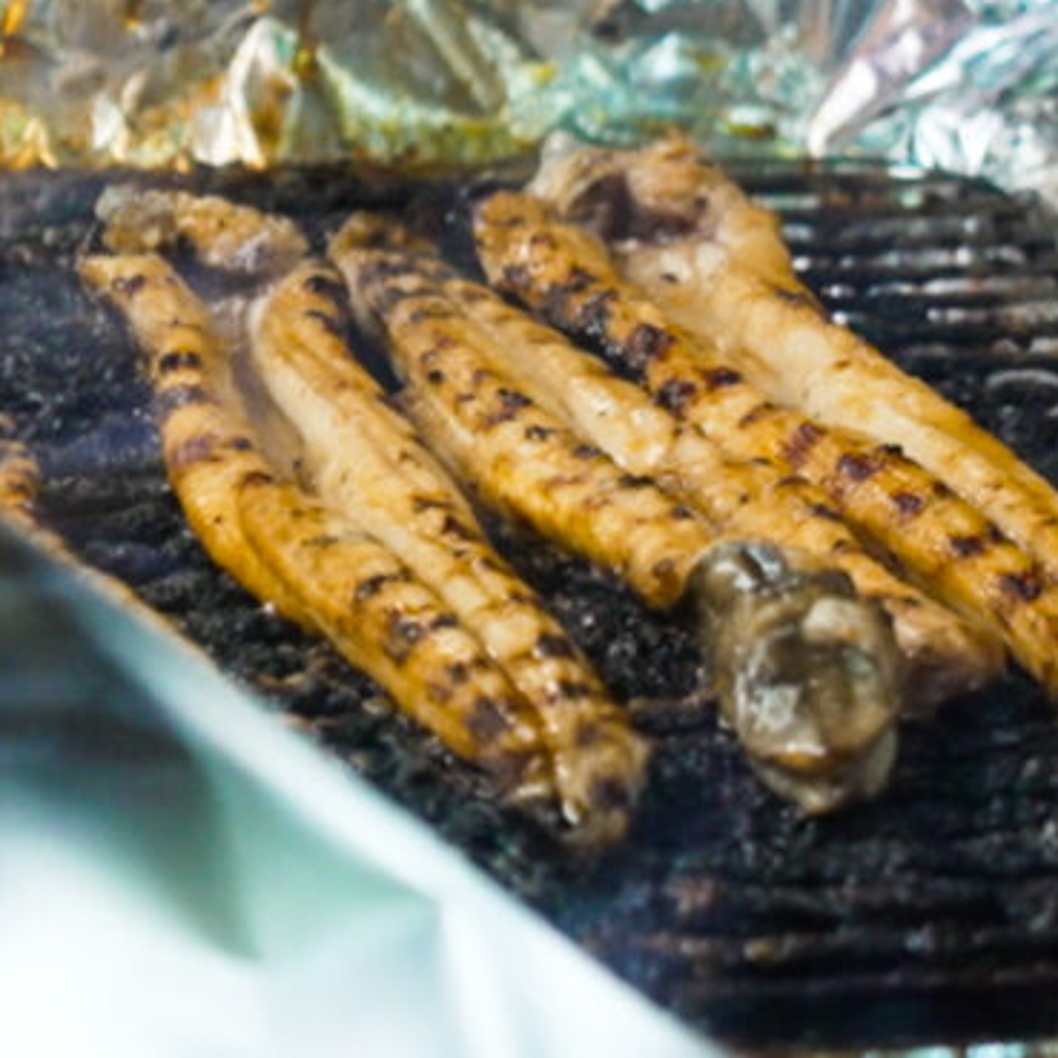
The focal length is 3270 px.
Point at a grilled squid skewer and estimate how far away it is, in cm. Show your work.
Location: (615, 457)
Opposite edges: (334, 256), (984, 680)
Span in the image = √((984 - 334)² + (680 - 256)²) = 776 px
Physical span ≈ 17.3 cm
Distance from the camera = focal length · physical span / span in the image = 3270 · 17.3 / 776 = 72.9 cm
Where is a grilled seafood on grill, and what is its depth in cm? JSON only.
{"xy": [830, 362], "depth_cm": 75.9}
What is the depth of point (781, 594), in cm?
64.0
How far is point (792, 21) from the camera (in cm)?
94.7
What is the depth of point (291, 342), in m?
0.77
